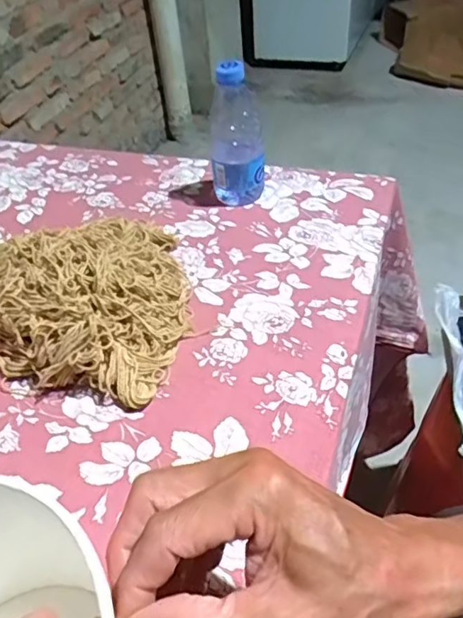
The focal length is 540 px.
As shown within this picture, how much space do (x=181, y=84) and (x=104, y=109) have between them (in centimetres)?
55.5

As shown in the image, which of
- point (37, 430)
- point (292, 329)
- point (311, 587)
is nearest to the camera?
point (311, 587)

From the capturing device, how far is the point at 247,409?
1.471 feet

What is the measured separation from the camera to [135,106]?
2.342 m

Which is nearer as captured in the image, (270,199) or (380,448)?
(270,199)

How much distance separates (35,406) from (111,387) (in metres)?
0.074

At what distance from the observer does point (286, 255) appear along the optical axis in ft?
1.938

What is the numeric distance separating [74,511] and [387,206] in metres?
0.500

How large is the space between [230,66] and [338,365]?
0.345 m

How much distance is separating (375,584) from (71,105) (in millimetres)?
2002

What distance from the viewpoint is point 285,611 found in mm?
208

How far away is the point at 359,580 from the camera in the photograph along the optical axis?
0.710ft

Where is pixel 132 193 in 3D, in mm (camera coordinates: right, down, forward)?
(-132, -155, 718)

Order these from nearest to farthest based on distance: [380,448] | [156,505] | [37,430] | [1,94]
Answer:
[156,505] < [37,430] < [380,448] < [1,94]

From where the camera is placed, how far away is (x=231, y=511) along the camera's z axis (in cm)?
21.6

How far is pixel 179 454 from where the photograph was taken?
0.424m

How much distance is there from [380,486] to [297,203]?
2.650ft

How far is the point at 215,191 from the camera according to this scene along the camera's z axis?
674 mm

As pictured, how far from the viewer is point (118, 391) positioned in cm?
45.3

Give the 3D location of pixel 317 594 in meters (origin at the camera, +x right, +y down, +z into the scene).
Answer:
(0.033, 0.111, 0.212)

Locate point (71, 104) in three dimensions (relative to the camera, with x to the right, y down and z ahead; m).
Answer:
(-0.572, -0.729, 1.912)

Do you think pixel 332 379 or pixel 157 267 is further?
pixel 157 267

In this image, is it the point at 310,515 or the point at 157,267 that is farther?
the point at 157,267
